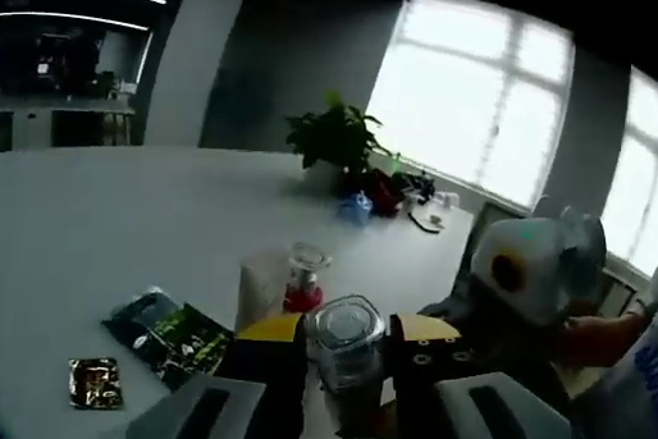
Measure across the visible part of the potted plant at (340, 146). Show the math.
Real size ≈ 27.4 cm
Opposite edges: (323, 113), (355, 174)
Size in the image = √((355 - 323)² + (174 - 113)²) = 69 px
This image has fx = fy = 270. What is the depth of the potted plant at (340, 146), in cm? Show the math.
Distance from the camera = focal length × real size / size in the image = 270 × 27.4 / 69 = 107.2 cm
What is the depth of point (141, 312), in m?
0.251
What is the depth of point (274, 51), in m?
2.782
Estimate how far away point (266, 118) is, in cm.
291.2
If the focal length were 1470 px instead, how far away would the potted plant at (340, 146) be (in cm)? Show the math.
Distance from the camera = focal length × real size / size in the image = 1470 × 27.4 / 69 = 583.7 cm
